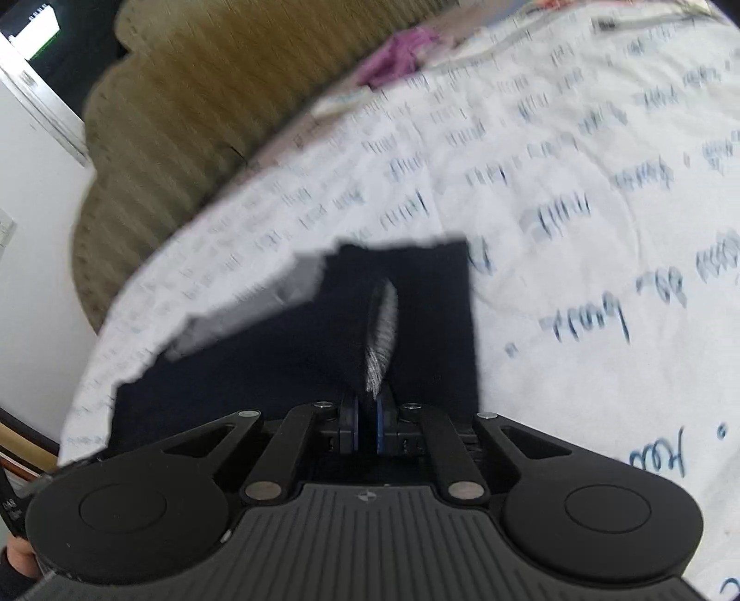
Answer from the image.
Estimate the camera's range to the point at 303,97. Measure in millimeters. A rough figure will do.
975mm
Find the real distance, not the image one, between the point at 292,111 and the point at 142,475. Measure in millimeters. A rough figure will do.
1169mm
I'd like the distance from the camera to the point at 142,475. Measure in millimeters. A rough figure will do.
52mm
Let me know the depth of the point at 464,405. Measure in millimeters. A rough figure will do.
128mm
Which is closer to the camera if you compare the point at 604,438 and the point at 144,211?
the point at 604,438
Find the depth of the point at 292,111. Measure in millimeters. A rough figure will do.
971mm
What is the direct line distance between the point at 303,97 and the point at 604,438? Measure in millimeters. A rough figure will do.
1206mm
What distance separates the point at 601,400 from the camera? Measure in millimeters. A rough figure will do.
98mm
